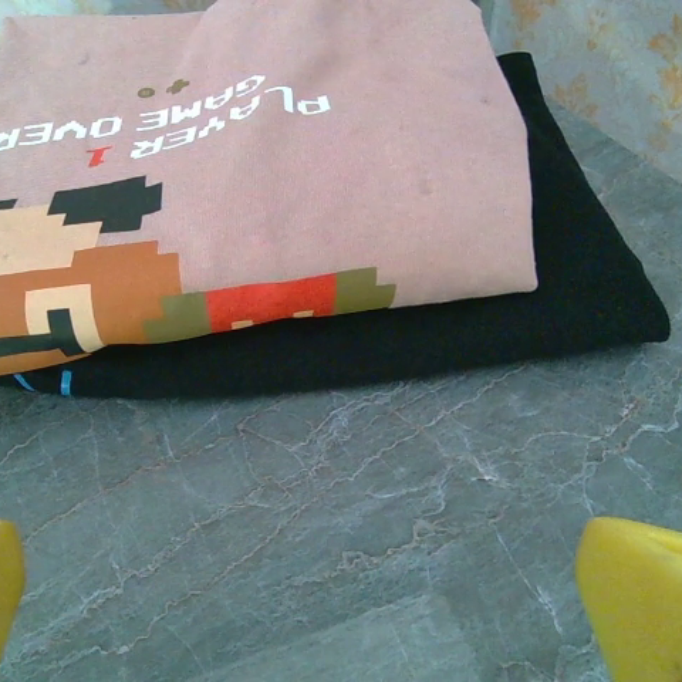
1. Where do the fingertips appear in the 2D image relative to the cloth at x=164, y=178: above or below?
Below
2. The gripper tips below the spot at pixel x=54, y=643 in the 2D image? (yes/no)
No
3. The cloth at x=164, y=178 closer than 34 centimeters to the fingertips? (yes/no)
Yes
